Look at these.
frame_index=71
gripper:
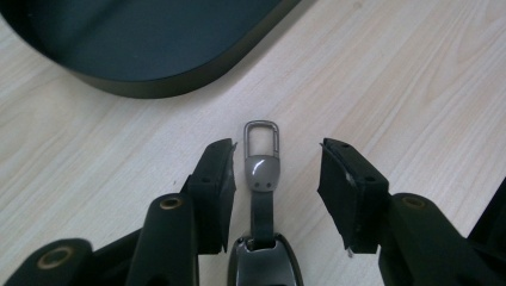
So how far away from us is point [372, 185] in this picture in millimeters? About 71 millimetres
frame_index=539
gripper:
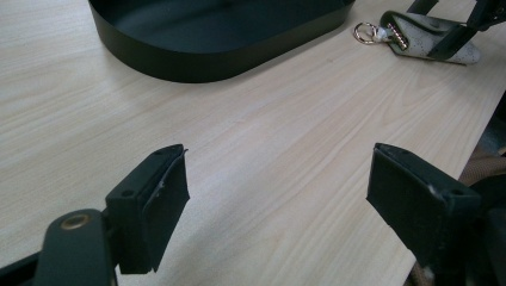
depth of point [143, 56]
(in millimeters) About 183 millimetres
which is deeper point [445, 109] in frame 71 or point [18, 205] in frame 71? Point [445, 109] in frame 71
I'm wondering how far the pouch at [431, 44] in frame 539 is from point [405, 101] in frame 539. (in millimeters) About 91 millimetres
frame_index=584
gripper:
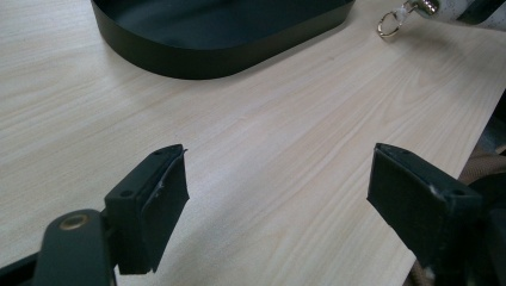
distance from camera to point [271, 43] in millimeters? About 218 millimetres
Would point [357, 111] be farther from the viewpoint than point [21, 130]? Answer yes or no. Yes
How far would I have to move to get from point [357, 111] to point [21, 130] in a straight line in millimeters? About 238 millimetres
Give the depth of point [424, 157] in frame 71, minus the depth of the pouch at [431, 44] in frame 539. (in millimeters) -113 millimetres
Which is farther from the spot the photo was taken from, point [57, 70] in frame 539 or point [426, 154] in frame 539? Point [426, 154] in frame 539
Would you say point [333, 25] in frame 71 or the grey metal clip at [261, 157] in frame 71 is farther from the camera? Point [333, 25] in frame 71
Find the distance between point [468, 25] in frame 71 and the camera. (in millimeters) About 188 millimetres
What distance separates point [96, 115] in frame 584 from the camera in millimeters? About 166 millimetres
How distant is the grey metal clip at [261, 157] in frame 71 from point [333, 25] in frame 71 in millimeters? About 107 millimetres
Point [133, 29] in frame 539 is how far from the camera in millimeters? About 219 millimetres
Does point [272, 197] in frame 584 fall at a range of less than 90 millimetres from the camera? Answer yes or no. No
